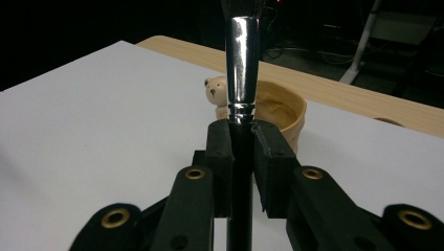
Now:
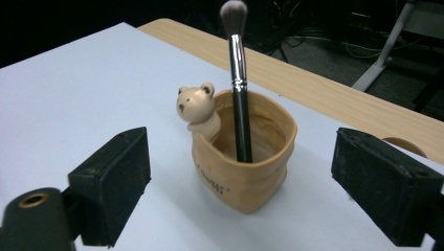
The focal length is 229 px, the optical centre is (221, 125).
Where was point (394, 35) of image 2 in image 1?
[363, 41]
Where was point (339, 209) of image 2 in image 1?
[345, 174]
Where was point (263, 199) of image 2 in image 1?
hidden
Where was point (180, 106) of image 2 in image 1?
[211, 91]
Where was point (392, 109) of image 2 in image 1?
[374, 95]
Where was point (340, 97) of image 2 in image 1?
[329, 90]
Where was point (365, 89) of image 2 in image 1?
hidden
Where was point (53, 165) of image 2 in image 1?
[81, 166]
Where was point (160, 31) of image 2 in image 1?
[158, 47]
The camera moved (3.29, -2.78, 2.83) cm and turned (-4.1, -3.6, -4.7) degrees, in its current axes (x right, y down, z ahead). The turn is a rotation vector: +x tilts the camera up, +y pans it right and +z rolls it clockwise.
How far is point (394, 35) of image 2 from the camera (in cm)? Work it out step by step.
In image 1: (363, 41)
Lens distortion: small
Without the rotation = (363, 41) rotated by (4.1, 3.6, 4.7) degrees = (396, 31)
Parallax in y = 31 - 35 = -4 px, too small to triangulate
Depth ≈ 119.9 cm
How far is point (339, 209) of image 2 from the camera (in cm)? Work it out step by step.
In image 1: (345, 174)
Lens distortion: small
Without the rotation = (345, 174) rotated by (4.1, 3.6, 4.7) degrees = (358, 169)
Parallax in y = 169 - 209 = -40 px
Pixels from centre = 169 - 125 = 44 px
Depth = (focal length × move down - pixels from centre × move ahead) / parallax = (229 × (-2.78) - 44 × 2.83) / (-40) = (-636.62 - 124.52) / (-40) = -761.14 / (-40) = 19.0 cm
